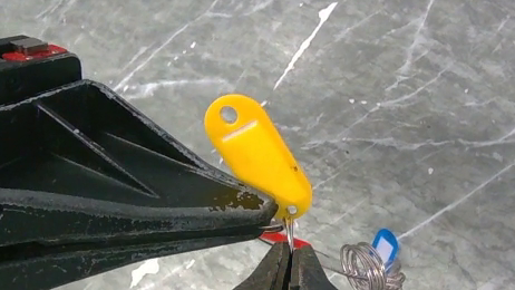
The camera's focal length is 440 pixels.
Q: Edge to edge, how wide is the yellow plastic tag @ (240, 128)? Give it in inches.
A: Probably around 0.8 in.
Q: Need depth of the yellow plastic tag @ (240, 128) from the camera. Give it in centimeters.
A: The camera is 14.2 cm from the yellow plastic tag @ (240, 128).
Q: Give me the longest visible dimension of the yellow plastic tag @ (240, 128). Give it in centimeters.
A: It's about 4.8 cm long.
